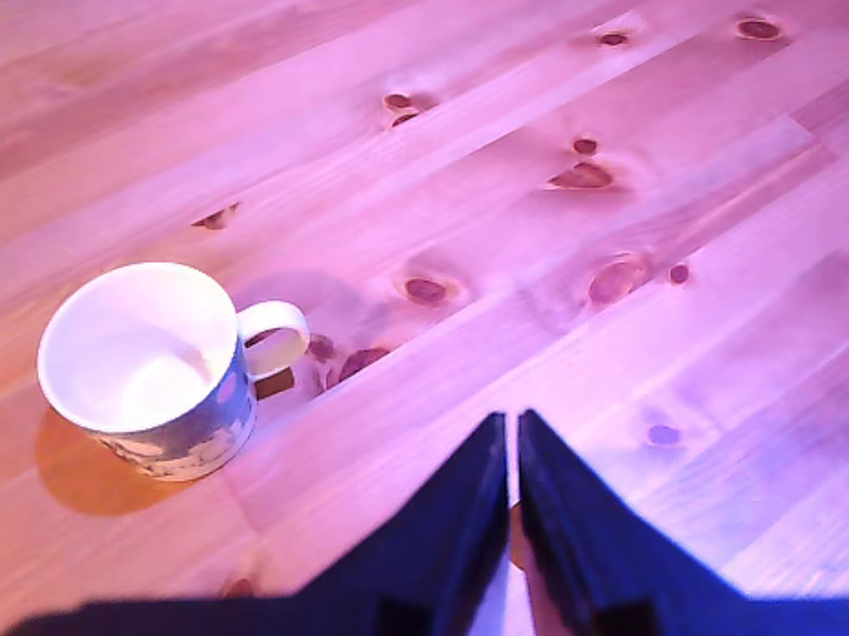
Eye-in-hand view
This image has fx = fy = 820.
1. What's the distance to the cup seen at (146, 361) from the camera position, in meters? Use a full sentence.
In camera coordinates, the cup seen at (146, 361) has a depth of 0.43 meters.
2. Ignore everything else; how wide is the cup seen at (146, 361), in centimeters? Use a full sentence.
Side to side, the width of the cup seen at (146, 361) is about 10 centimeters.
